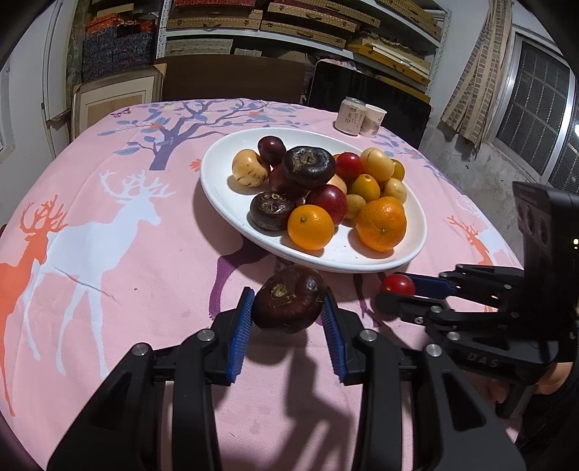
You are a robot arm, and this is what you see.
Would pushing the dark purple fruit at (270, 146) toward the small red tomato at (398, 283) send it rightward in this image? yes
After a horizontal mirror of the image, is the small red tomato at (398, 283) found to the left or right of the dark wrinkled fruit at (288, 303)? left
